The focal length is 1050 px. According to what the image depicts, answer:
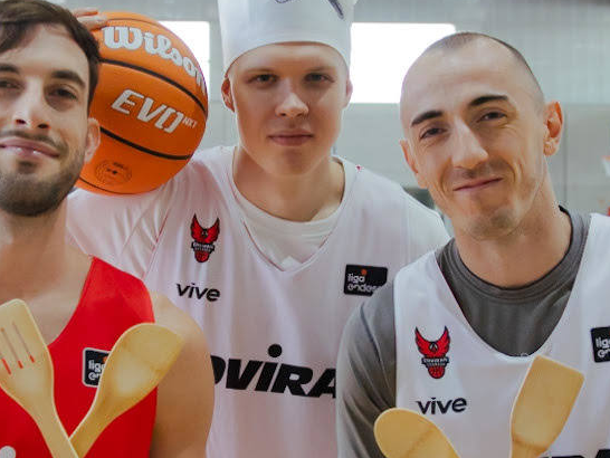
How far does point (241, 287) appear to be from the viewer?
241 cm

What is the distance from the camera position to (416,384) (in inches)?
73.0

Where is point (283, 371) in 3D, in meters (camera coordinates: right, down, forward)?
(-0.05, 0.32, 2.33)

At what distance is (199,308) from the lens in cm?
240

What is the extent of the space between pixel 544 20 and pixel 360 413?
26.9m

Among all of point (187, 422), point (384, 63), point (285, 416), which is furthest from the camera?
point (384, 63)

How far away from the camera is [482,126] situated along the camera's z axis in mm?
1860

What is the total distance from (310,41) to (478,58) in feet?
2.36

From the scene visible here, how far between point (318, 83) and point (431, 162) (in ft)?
2.22

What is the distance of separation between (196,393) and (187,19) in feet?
81.7

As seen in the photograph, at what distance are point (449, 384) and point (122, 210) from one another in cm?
104

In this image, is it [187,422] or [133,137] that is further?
[133,137]

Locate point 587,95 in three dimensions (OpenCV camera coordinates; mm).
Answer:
(7282, -3413, 28023)

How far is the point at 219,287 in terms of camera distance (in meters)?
2.42

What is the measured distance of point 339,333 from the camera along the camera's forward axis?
7.80 ft

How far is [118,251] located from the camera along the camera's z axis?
8.34ft

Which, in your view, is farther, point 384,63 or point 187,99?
point 384,63

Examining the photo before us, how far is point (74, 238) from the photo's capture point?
2.58 meters

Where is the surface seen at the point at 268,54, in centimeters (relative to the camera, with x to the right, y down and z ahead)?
(-9, -40, 248)

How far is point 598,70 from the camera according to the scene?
2804cm

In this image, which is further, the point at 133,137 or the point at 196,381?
the point at 133,137

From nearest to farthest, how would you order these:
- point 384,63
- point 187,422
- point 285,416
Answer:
point 187,422, point 285,416, point 384,63

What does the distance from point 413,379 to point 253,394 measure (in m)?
0.57
